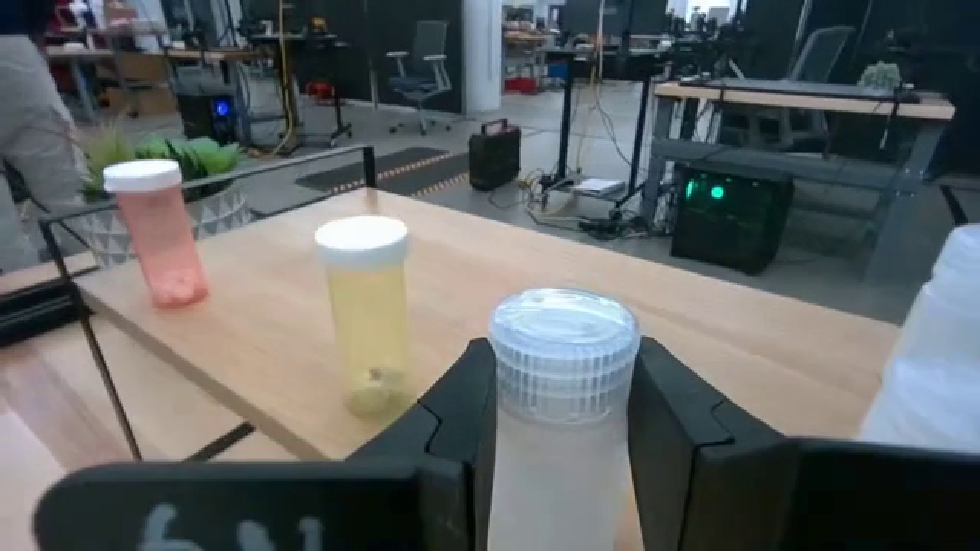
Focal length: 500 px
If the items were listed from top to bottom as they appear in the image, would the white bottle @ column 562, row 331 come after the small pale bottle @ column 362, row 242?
yes

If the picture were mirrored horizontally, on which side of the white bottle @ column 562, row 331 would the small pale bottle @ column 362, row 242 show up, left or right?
right

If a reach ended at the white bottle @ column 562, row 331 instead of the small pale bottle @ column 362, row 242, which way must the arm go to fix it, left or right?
left

